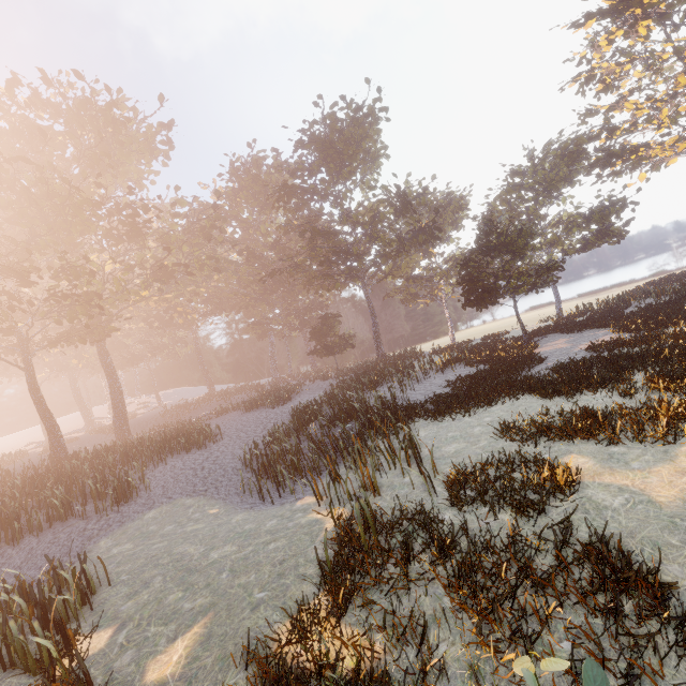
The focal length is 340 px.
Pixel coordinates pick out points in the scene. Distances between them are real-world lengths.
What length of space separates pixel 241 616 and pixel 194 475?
12892 millimetres

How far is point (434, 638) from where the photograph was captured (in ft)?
15.1

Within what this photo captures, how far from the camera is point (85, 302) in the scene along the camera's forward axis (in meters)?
24.0

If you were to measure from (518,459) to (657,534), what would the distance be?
3200 mm

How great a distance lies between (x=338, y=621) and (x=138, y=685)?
10.9ft

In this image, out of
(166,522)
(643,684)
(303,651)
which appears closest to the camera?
(643,684)

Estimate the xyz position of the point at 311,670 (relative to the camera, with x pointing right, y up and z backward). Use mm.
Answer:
(-408, -4222, -4422)

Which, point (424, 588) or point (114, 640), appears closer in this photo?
point (424, 588)

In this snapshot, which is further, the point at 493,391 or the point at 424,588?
the point at 493,391

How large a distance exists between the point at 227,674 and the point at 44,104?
41.3 meters

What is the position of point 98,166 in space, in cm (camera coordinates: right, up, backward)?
(-2147, 1545, -3006)

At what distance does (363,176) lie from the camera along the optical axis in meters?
35.9

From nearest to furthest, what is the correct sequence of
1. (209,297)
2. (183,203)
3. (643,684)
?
(643,684) → (183,203) → (209,297)

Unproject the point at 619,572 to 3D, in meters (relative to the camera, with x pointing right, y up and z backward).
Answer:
(3.73, -3.11, -4.64)

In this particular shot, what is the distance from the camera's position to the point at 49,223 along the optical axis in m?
24.5

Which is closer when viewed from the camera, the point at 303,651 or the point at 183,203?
the point at 303,651

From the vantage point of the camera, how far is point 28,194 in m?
22.3

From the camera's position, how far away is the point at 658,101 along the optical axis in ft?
98.5

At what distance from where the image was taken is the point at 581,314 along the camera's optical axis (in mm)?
30484

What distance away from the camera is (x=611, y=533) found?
17.1 feet

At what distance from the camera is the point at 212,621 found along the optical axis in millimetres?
6172

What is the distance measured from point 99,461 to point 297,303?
1677 inches

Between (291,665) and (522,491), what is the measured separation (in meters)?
5.35
